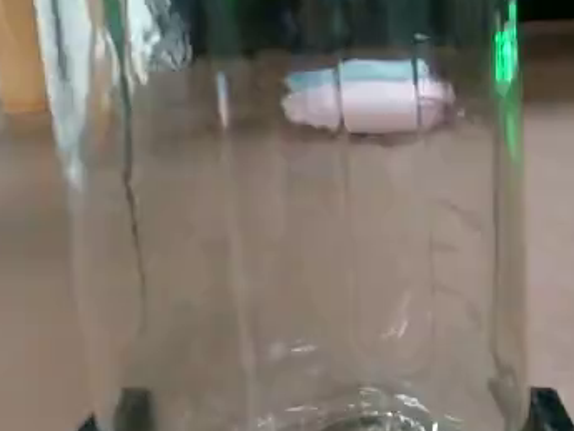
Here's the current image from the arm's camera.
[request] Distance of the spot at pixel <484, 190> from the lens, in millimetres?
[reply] 184 millimetres.
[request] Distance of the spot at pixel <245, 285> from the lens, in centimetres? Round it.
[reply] 13 centimetres.
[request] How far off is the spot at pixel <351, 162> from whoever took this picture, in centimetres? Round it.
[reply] 14 centimetres.
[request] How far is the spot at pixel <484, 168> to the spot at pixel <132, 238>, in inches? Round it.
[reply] 4 inches.
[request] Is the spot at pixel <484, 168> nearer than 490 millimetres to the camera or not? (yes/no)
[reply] Yes.
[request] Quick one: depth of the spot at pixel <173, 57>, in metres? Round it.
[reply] 0.13 metres.
